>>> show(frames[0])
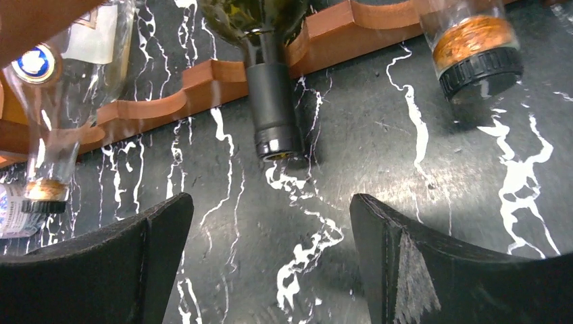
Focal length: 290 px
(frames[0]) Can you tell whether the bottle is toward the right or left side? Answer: right
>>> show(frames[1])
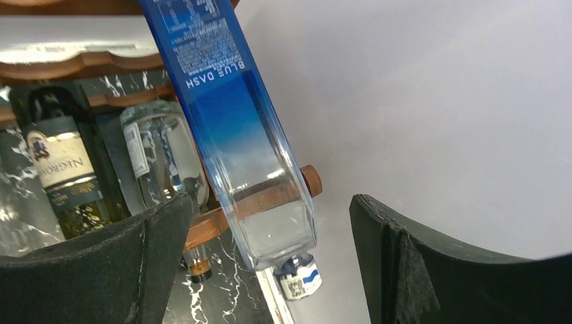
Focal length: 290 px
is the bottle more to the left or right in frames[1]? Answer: left
